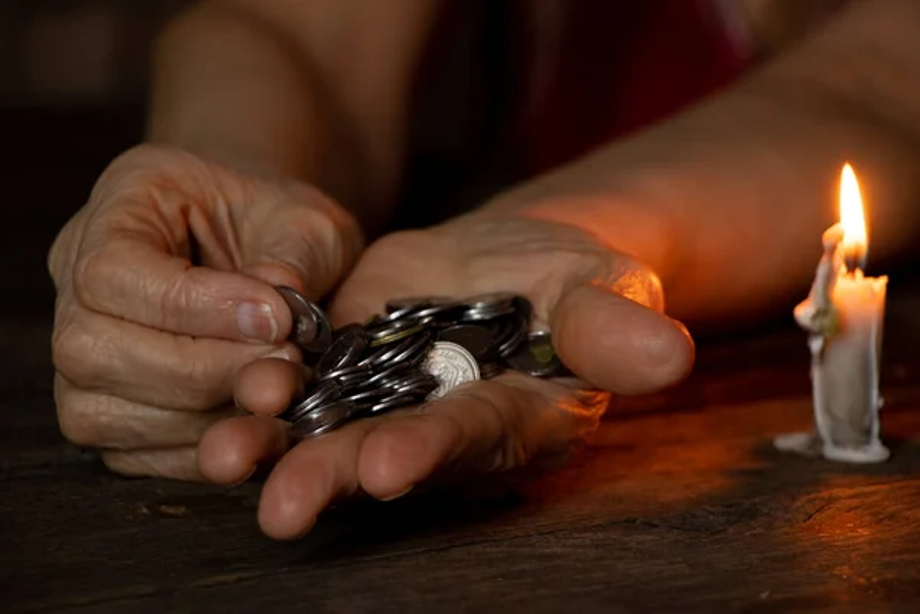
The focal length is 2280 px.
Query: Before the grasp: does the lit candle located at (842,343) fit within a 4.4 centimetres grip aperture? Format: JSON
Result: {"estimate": true}
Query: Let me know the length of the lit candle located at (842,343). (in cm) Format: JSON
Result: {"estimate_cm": 7.7}
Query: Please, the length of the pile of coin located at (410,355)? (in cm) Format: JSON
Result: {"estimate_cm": 7.2}
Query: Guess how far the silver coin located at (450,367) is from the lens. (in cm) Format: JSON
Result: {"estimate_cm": 58.6}
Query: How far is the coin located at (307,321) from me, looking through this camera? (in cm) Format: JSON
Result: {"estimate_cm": 57.9}
